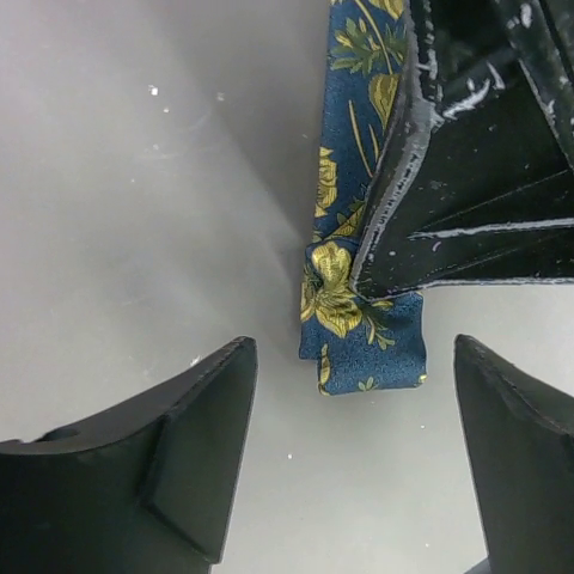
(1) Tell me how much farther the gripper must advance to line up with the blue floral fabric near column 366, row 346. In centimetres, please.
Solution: Approximately 0.6 cm
